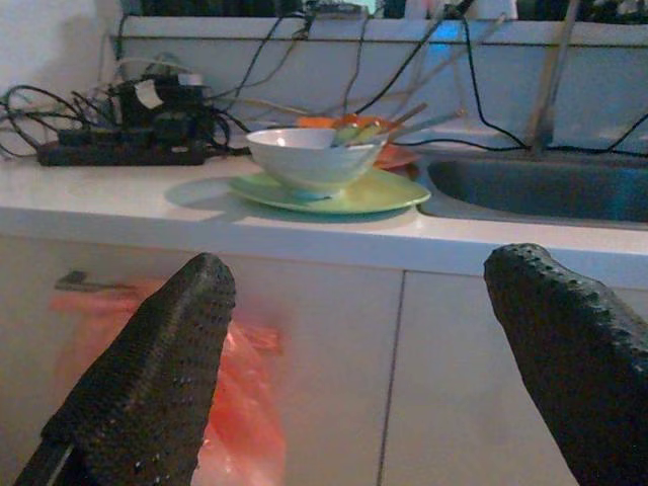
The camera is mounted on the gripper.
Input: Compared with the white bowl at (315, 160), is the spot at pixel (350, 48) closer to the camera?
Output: no
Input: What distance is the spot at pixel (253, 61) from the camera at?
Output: It's about 84.6 cm away.
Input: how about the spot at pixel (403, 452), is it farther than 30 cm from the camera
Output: yes
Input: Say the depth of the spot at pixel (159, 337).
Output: Roughly 6.7 cm from the viewpoint.
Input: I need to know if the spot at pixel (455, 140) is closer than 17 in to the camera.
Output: no
